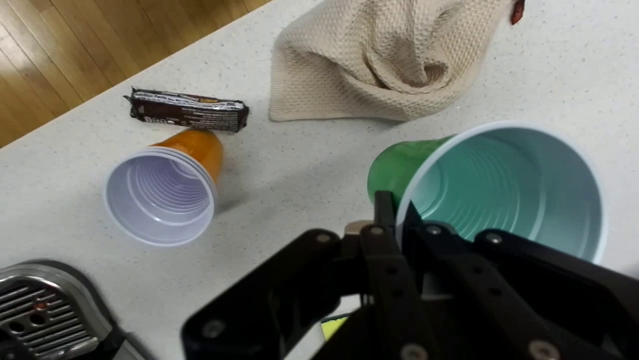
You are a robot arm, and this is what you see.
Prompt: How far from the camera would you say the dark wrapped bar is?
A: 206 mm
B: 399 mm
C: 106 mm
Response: B

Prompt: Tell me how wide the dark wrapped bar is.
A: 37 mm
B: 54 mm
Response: A

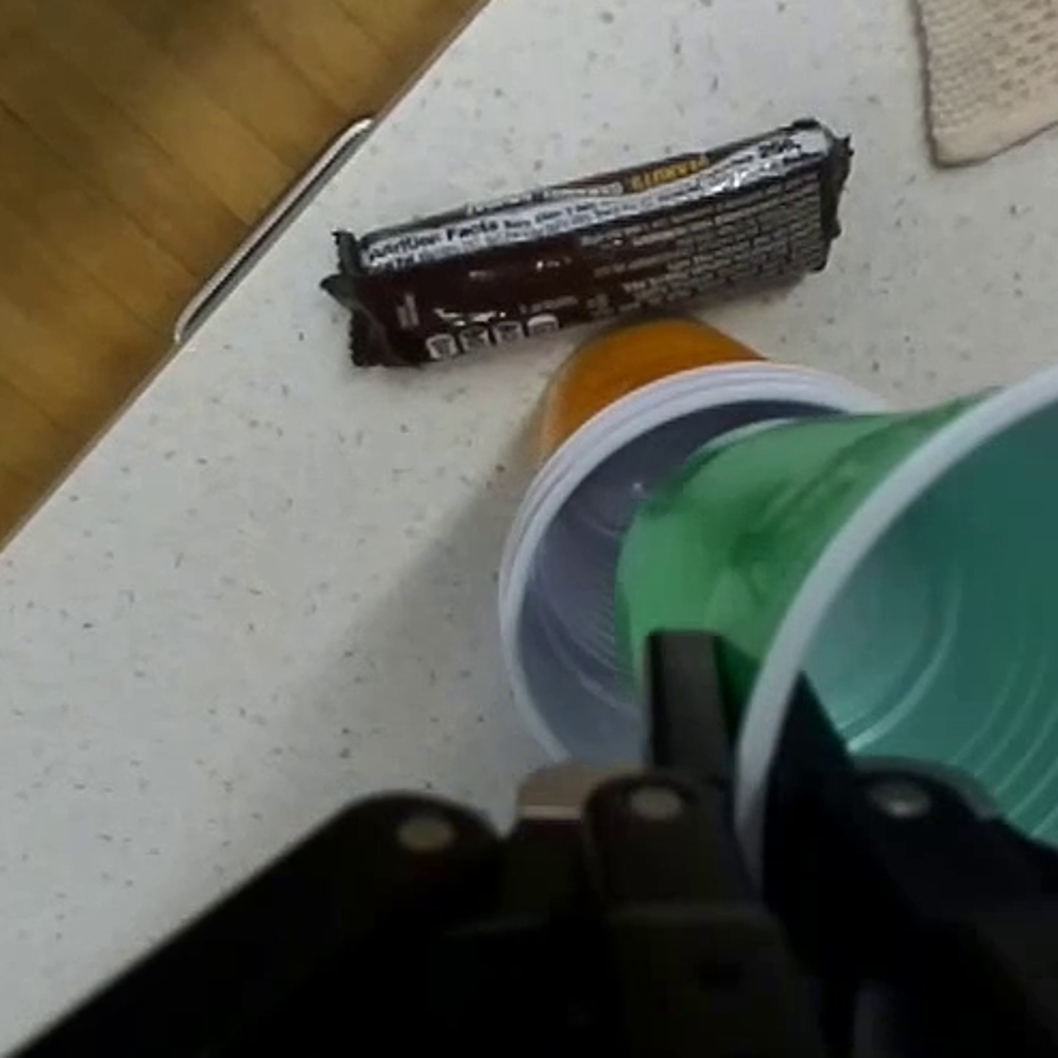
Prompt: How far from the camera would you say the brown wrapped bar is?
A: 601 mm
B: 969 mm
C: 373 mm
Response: C

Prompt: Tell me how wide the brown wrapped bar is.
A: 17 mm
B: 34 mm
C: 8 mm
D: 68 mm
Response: B

